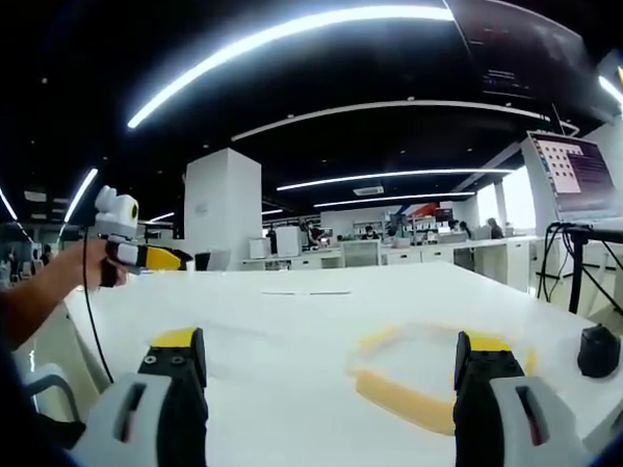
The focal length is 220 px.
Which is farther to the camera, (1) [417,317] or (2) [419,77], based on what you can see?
(2) [419,77]

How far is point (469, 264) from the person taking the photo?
2.801 m

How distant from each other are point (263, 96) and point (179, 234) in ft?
9.463

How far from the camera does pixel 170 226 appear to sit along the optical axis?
511.8 cm

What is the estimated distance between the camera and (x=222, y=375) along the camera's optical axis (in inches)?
8.23

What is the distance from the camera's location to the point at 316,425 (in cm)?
12.9

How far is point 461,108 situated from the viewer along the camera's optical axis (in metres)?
2.247

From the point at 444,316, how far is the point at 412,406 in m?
0.256

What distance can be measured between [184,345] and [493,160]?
5862 mm

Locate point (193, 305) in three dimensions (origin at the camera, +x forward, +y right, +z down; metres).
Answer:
(0.551, -0.346, 0.204)

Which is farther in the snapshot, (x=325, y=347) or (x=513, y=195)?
(x=513, y=195)

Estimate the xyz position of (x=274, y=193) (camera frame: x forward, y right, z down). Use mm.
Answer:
(5822, -1014, -1064)

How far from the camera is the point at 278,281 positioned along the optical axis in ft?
3.089

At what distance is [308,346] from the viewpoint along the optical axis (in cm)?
29.4

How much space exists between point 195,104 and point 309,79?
148.4 centimetres

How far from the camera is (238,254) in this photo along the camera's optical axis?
3365mm

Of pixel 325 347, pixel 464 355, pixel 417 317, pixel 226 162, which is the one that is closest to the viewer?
pixel 464 355
